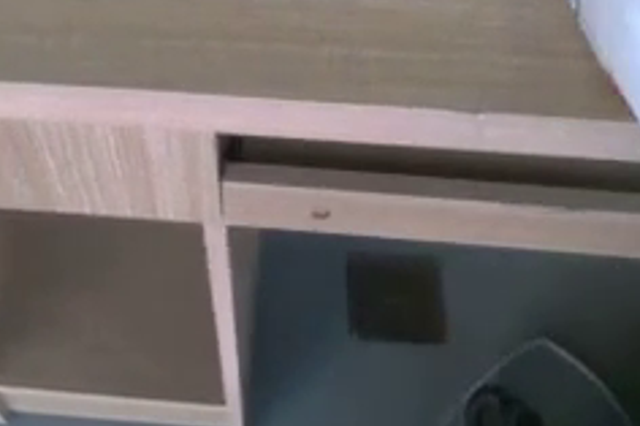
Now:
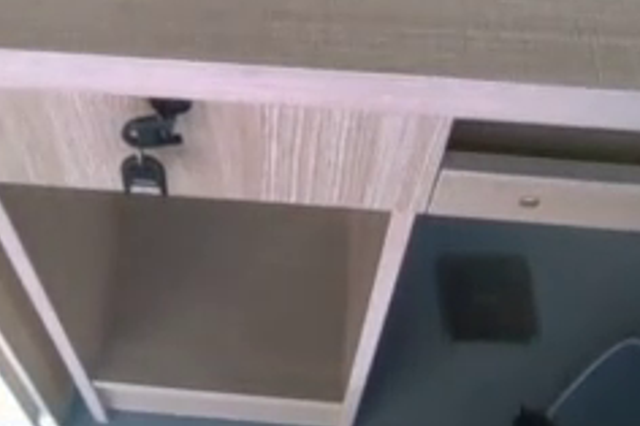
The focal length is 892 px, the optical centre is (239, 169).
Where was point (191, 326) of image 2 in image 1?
[82, 329]
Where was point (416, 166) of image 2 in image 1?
[195, 179]
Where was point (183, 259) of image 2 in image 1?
[78, 261]
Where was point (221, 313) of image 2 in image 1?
[112, 316]
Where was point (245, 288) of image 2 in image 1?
[138, 291]
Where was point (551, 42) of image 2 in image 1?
[299, 55]
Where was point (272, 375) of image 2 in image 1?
[160, 379]
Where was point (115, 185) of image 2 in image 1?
out of view
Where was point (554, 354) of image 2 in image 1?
[458, 355]
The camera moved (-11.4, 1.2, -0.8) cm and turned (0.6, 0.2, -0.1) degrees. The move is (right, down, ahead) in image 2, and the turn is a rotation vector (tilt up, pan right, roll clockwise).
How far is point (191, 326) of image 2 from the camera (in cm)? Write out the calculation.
Same point in image 1: (82, 329)
Lens distortion: small
Corrected for the turn = (82, 329) rotated by (-0.6, -0.2, 0.1) degrees = (78, 338)
Shift in x = 78 − 191 = -113 px
Pixels from centre = 78 − 239 = -161 px
Depth = (focal length × move right − pixels from centre × move ahead) / shift = (892 × (-11.4) − (-161) × (-0.8)) / (-113) = (-10168.8 − 128.8) / (-113) = -10297.6 / (-113) = 91.1 cm
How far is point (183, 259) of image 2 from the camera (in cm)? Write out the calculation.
Same point in image 1: (78, 261)
Lens distortion: small
Corrected for the turn = (78, 261) rotated by (-0.6, -0.2, 0.1) degrees = (74, 270)
Shift in x = 74 − 183 = -109 px
Pixels from centre = 74 − 239 = -165 px
Depth = (focal length × move right − pixels from centre × move ahead) / shift = (892 × (-11.4) − (-165) × (-0.8)) / (-109) = (-10168.8 − 132) / (-109) = -10300.8 / (-109) = 94.5 cm
